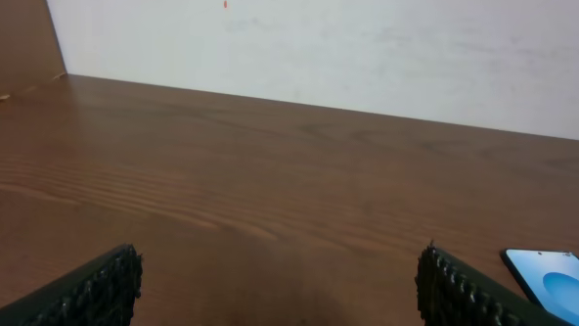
**Question:** Along the approach axis only, how far from the fingertips to the phone @ (552,275)?
**Answer:** about 14 centimeters

**Question:** The phone @ (552,275) — left of the gripper or not?
**Answer:** no

